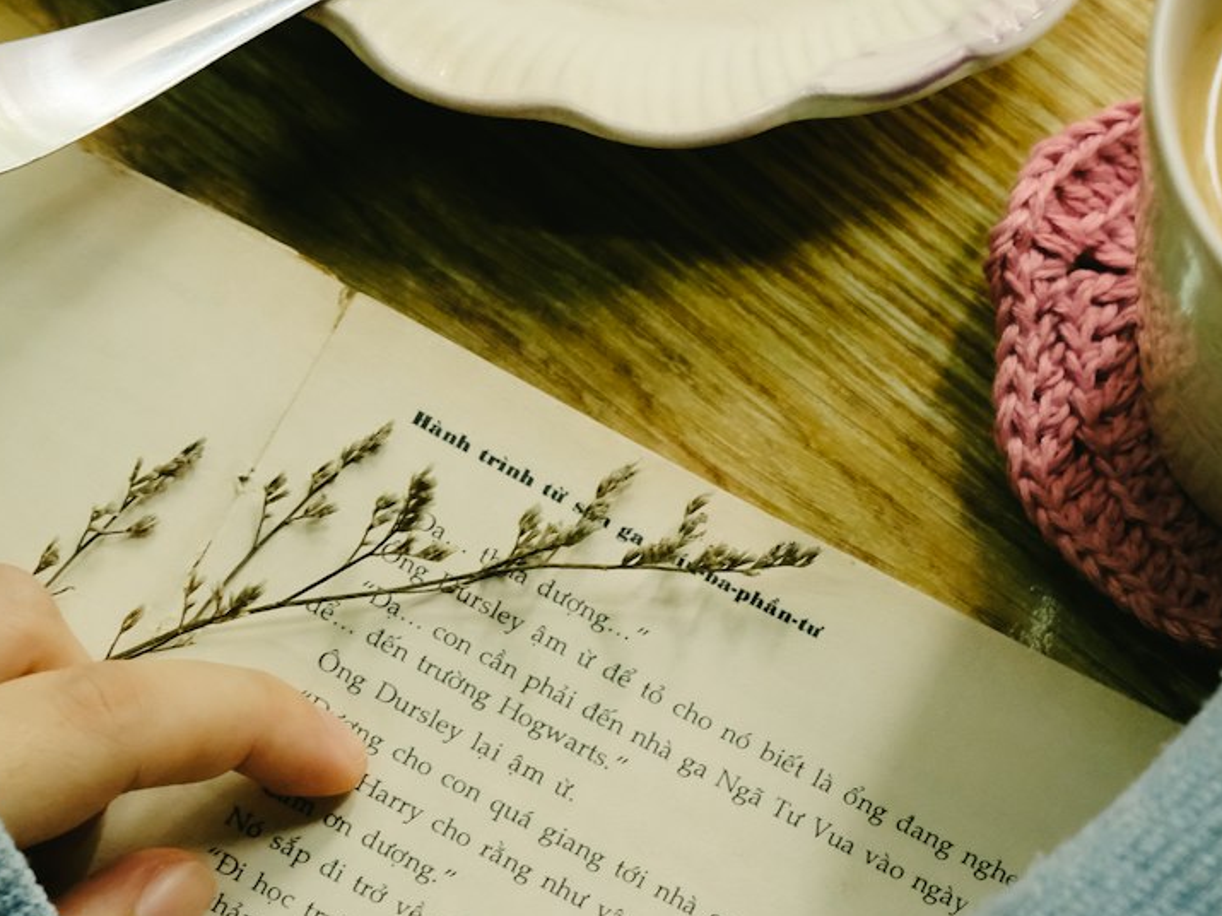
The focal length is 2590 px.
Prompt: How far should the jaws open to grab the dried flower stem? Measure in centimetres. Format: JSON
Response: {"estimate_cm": 2.8}

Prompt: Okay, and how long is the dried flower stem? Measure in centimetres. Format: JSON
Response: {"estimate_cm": 12.7}

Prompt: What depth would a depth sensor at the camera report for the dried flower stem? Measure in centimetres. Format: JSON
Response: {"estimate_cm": 42.8}

